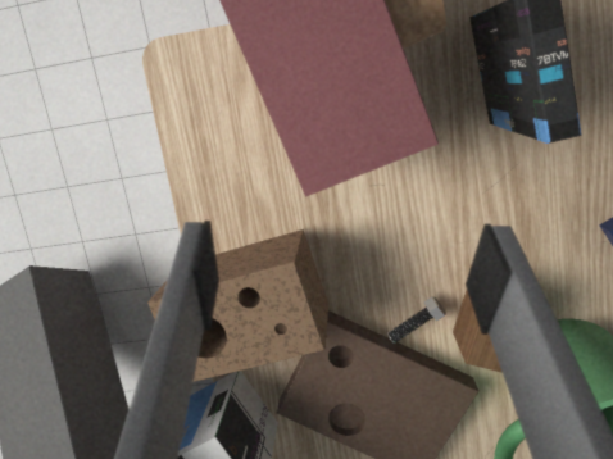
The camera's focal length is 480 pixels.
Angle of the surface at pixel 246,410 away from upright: 0 degrees
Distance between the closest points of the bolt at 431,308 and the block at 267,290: 3.9cm
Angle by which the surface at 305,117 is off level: 0 degrees
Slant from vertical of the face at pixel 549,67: 90 degrees
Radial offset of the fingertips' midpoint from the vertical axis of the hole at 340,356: 12.3cm
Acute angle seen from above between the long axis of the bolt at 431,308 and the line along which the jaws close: 40 degrees
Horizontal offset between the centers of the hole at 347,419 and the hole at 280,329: 8.8cm
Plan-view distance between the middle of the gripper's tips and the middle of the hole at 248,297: 8.3cm
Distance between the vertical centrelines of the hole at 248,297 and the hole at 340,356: 7.2cm
